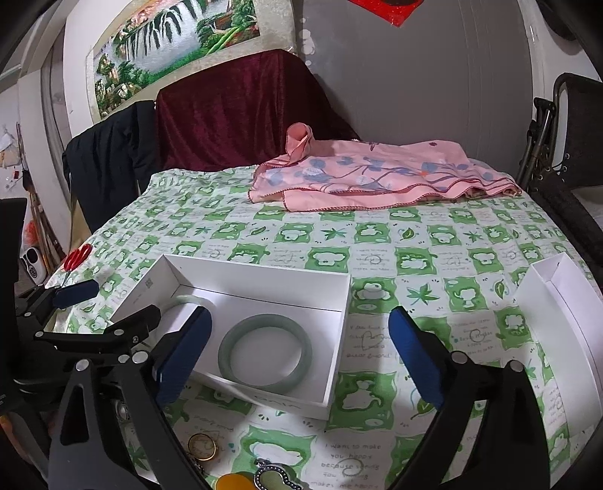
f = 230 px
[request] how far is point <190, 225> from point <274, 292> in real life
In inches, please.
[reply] About 8.7 in
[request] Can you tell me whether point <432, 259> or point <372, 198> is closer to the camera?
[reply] Point <432, 259>
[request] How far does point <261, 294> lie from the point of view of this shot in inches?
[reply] About 7.8 in
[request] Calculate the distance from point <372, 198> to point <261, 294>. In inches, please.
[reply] About 8.5 in
